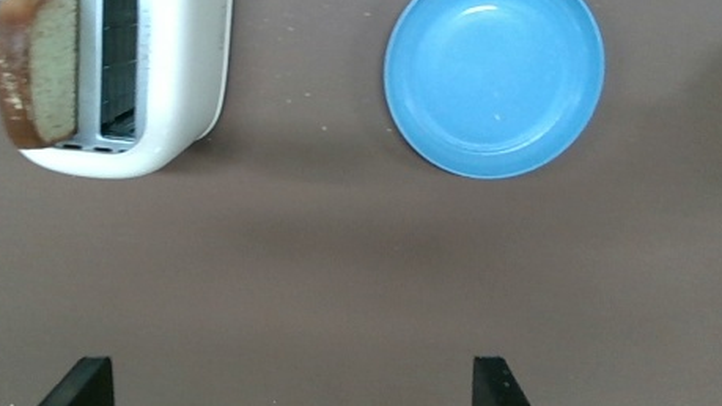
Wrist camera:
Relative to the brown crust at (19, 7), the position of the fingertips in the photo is lower.
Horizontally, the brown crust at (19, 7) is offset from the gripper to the left.
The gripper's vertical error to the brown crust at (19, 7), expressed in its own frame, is 12 cm up.
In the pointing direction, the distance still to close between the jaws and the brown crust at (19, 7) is 20 cm.
